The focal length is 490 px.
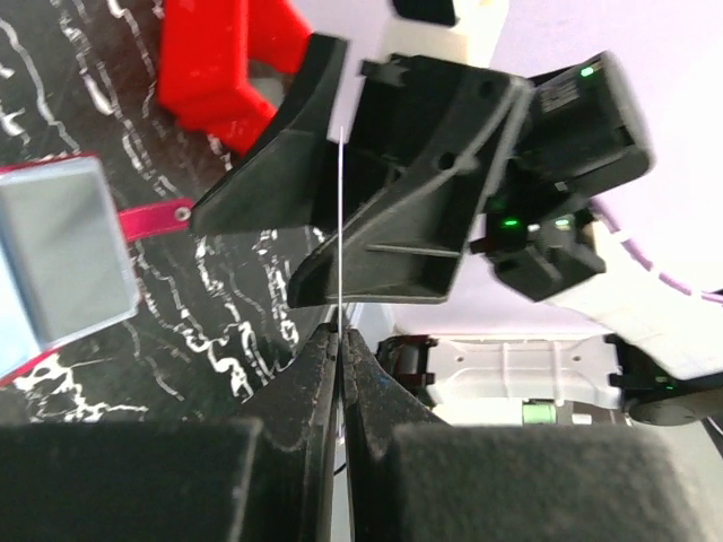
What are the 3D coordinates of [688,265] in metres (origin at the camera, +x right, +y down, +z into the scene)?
(0.485, -0.007, 0.733)

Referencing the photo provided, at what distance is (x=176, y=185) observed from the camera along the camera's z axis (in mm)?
383

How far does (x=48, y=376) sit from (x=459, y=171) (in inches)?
9.87

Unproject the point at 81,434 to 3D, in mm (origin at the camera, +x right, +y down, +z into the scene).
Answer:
(-19, 11, 33)

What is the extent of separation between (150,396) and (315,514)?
1.067 ft

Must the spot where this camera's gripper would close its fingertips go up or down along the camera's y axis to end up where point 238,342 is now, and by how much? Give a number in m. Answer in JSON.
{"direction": "down", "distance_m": 0.048}

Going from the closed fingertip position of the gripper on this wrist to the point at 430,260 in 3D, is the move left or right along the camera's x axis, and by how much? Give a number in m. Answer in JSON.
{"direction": "right", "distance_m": 0.039}

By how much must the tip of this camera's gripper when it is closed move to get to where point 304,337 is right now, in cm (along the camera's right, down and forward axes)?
(-6.2, 6.1, 44.1)

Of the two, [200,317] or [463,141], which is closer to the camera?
[463,141]

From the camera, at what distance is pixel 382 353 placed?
604 mm

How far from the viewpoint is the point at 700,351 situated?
1.325 feet

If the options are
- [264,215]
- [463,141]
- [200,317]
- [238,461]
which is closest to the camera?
[238,461]

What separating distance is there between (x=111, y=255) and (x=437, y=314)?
71.8 centimetres

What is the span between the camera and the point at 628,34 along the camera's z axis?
1.807 feet

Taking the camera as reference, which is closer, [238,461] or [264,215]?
[238,461]

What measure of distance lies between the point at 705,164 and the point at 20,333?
73.8 centimetres

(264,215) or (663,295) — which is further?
(663,295)

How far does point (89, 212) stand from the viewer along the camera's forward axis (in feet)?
0.925

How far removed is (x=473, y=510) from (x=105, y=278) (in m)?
0.307

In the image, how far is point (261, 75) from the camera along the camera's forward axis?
0.475m

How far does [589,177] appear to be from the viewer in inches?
11.04

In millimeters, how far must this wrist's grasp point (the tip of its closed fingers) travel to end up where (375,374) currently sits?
48

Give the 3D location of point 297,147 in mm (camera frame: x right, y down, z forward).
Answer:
(-32, -61, 242)

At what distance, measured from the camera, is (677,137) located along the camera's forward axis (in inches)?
24.05

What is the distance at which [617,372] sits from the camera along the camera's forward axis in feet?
1.590

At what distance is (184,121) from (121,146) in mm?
71

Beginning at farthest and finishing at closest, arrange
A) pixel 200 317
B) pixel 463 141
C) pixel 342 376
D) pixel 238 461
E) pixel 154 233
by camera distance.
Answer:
pixel 200 317 → pixel 154 233 → pixel 463 141 → pixel 342 376 → pixel 238 461
